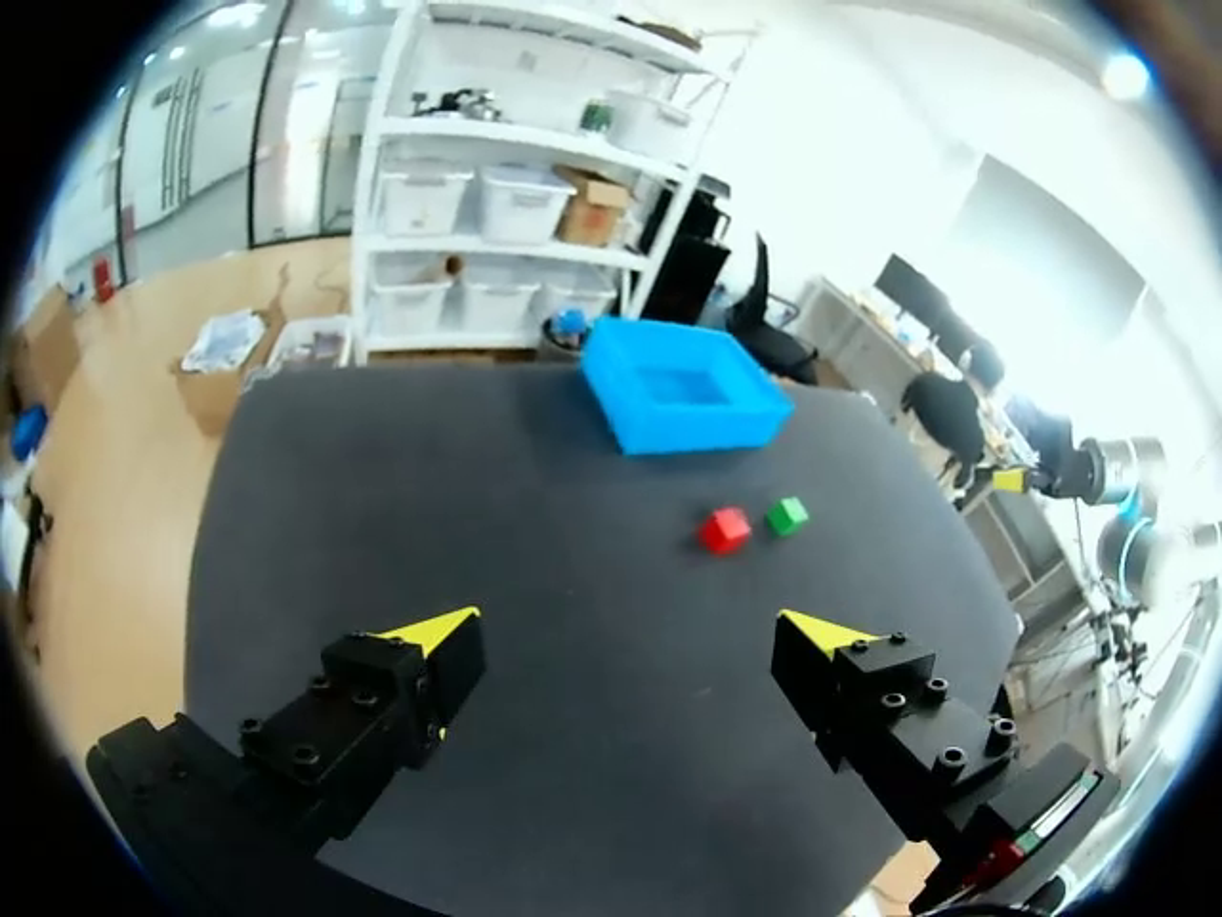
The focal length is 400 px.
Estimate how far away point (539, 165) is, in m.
1.32
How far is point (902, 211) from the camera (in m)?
2.02
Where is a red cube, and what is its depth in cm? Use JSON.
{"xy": [728, 530], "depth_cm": 36.1}
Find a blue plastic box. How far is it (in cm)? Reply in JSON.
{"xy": [676, 386], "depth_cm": 54.3}
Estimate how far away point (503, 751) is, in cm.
20.1
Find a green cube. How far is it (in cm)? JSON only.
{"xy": [787, 516], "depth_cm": 41.0}
